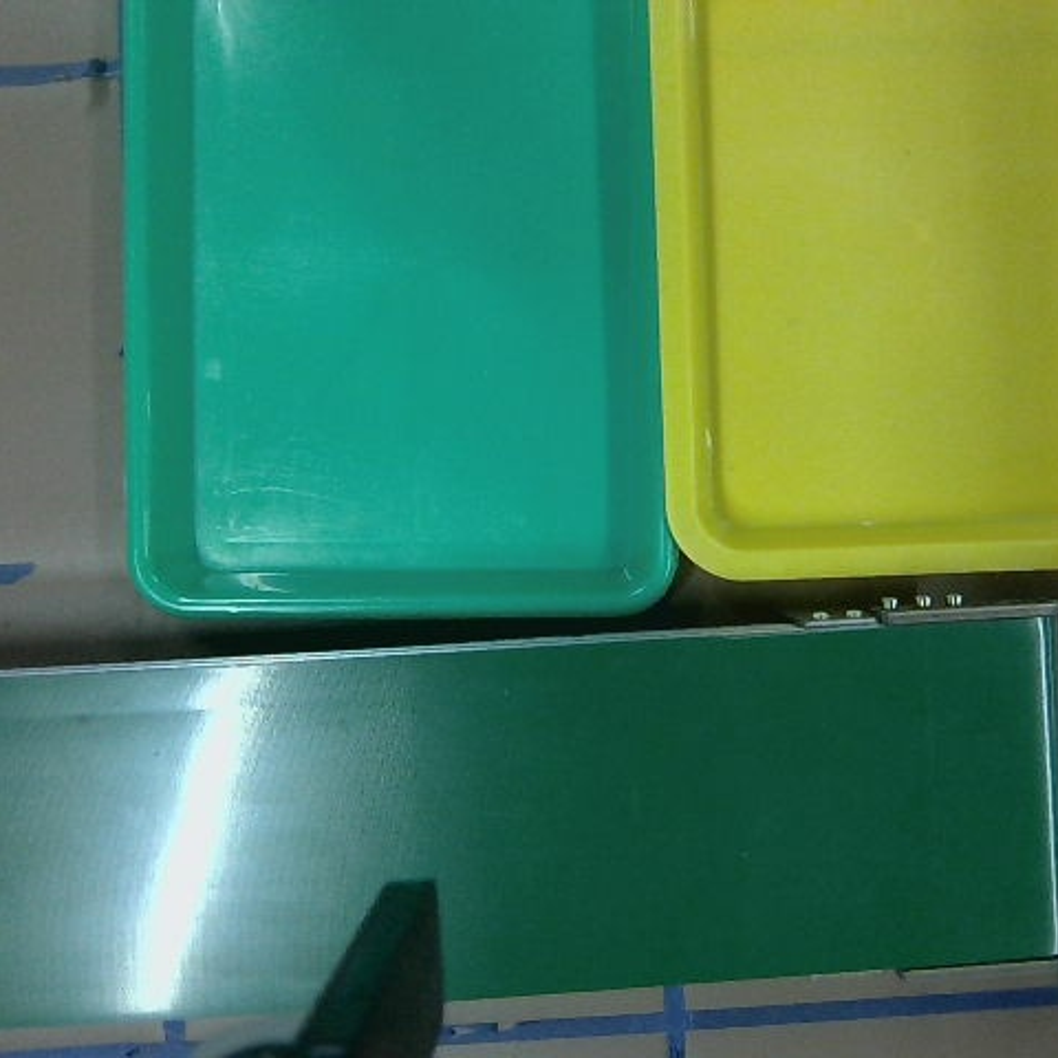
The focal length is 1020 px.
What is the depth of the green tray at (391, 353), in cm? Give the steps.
True size: about 24.4 cm
Opposite edges: (129, 309), (656, 304)
Apparent size = sqrt((656 - 129)^2 + (309 - 304)^2) = 527 px
Distance = focal length * true size / apparent size = 1020 * 24.4 / 527 = 47.2 cm
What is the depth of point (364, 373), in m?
0.495
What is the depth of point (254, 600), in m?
0.477
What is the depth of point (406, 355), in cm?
49.6
